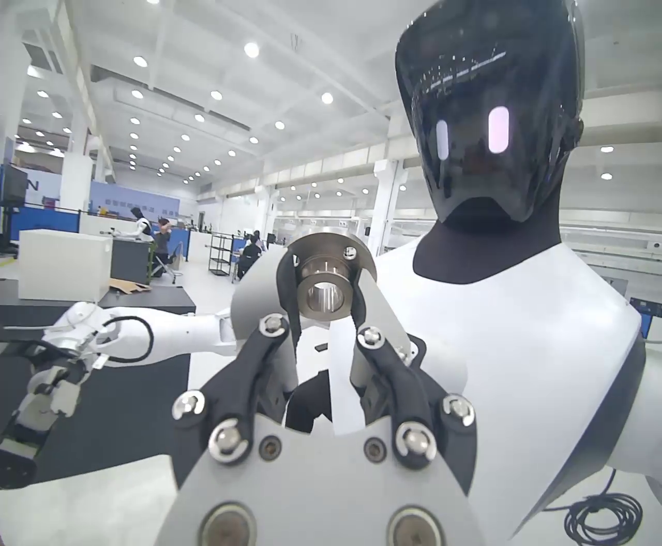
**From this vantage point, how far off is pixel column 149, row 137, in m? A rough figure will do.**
6.73 m

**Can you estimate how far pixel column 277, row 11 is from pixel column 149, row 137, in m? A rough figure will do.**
5.34 m

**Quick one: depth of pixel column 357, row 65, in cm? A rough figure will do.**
432 cm

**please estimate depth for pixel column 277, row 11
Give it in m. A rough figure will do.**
3.49 m

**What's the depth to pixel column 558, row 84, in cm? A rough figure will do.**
17 cm

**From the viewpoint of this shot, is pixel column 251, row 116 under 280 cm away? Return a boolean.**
false

